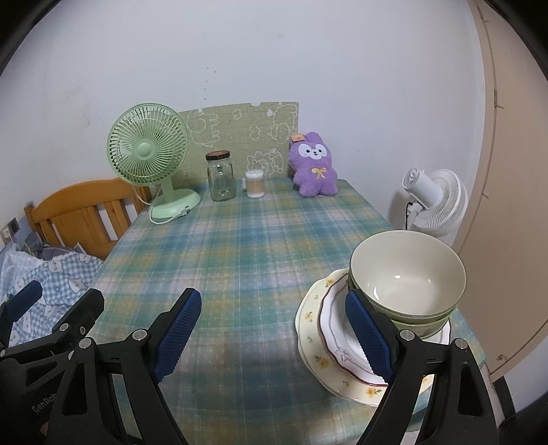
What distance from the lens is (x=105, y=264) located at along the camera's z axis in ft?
1.221

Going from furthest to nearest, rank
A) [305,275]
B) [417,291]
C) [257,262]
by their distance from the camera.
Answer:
[257,262] > [305,275] > [417,291]

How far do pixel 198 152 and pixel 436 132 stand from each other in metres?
0.994

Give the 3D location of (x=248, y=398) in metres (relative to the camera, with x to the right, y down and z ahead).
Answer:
(-0.027, 0.185, 0.184)

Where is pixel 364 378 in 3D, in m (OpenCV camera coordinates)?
(0.090, 0.140, 0.157)

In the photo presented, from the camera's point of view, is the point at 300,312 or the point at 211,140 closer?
the point at 300,312

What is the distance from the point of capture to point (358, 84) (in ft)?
1.803

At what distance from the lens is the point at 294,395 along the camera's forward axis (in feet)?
0.610

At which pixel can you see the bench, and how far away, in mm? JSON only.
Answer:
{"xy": [239, 260], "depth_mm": 387}

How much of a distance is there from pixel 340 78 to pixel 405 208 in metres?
0.645

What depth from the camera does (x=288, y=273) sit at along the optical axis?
354mm

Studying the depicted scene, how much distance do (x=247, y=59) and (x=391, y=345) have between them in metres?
0.733

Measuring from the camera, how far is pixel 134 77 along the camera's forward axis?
17.47 inches

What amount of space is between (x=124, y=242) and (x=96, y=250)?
571mm

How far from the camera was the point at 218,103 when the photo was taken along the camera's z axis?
56.2 centimetres

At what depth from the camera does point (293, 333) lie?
0.258m

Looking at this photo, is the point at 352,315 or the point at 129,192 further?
the point at 129,192

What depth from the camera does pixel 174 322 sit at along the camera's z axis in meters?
0.080
